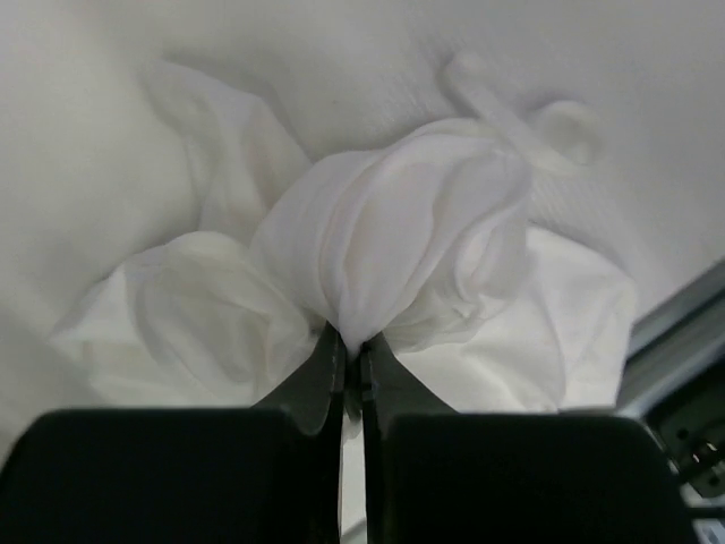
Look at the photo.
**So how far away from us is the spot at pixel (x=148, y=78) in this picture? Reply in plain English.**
Seen from the camera, the spot at pixel (x=148, y=78) lies at a depth of 16.2 cm.

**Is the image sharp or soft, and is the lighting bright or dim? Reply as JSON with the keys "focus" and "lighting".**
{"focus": "soft", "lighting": "dim"}

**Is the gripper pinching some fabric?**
Yes, it is.

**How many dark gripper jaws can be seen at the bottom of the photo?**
Two dark gripper jaws can be seen.

